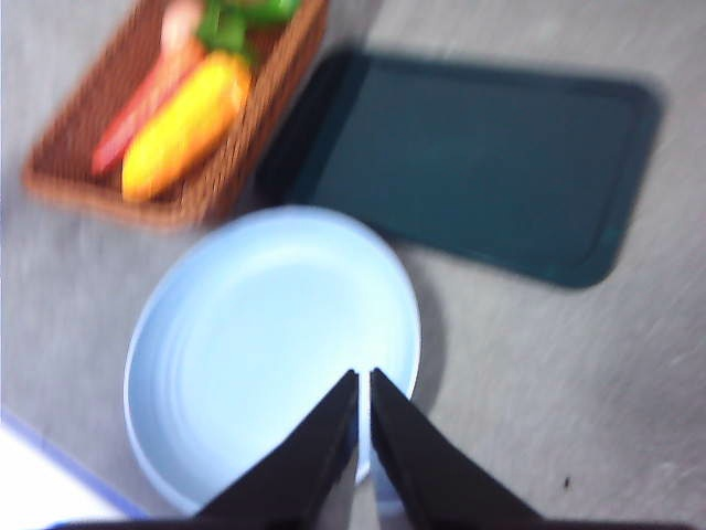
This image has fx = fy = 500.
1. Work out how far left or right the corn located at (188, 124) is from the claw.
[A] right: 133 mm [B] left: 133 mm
B
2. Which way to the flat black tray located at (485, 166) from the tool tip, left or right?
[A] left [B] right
B
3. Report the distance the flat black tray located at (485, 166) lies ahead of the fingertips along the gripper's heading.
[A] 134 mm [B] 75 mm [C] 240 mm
C
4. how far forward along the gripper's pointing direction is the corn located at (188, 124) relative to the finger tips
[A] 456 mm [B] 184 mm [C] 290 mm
C
